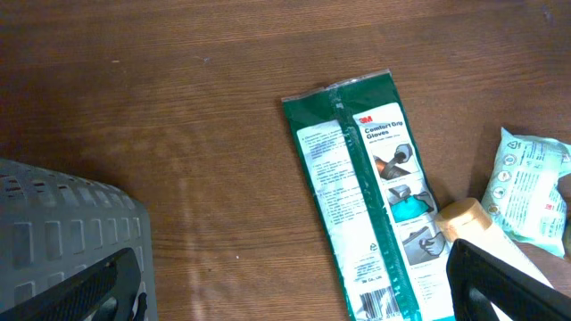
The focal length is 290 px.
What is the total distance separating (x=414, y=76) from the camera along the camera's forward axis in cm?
36.2

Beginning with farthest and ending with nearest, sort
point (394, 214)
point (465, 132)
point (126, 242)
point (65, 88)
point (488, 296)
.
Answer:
1. point (65, 88)
2. point (465, 132)
3. point (394, 214)
4. point (126, 242)
5. point (488, 296)

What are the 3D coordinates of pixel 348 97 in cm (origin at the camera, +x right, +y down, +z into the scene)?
(7.5, -7.8, 35.2)

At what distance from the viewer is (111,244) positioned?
25.9 cm

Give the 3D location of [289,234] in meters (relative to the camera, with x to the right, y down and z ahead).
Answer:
(0.003, 0.088, 0.345)

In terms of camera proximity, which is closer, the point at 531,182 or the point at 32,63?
the point at 531,182

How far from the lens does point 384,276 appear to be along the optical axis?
12.46 inches

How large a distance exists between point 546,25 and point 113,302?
0.510 metres

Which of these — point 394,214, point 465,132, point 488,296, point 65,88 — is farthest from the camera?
point 65,88

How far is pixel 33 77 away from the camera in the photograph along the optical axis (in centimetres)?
40.1

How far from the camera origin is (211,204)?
35.7 centimetres

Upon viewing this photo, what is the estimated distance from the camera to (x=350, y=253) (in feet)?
1.058

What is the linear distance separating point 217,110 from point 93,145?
0.172m

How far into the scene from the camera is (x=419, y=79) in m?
0.361

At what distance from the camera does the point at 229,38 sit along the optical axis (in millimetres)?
388

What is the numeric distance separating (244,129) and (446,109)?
25.1 cm

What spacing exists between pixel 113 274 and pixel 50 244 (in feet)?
0.521

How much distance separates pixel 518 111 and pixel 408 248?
217 mm

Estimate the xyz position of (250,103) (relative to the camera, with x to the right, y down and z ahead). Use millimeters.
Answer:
(-47, -74, 373)

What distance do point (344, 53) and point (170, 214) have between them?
0.300 m

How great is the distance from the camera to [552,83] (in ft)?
1.142

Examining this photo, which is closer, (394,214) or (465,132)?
(394,214)

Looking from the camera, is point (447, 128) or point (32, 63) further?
point (32, 63)
